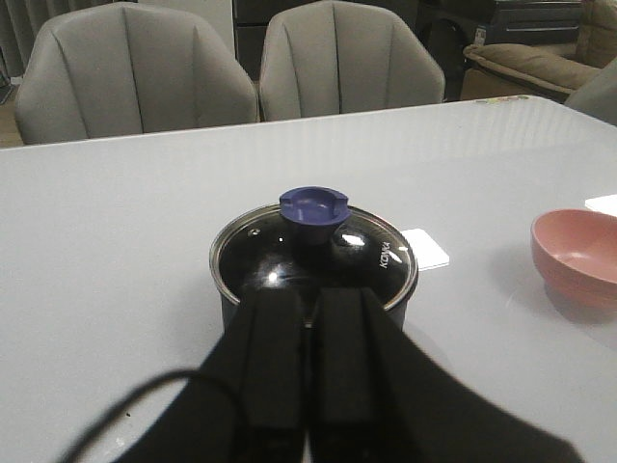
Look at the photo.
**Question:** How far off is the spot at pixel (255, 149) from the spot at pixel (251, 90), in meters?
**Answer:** It comes to 0.318 meters.

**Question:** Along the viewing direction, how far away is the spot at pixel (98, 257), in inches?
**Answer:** The depth is 21.1 inches.

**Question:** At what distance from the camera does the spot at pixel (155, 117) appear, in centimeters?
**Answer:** About 111.9 centimeters from the camera.

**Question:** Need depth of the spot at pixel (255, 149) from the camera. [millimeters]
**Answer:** I'd estimate 803 millimeters.

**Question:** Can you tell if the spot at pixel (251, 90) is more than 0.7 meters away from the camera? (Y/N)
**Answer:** Y.

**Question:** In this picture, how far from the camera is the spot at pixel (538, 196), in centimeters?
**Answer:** The depth is 68.3 centimeters.

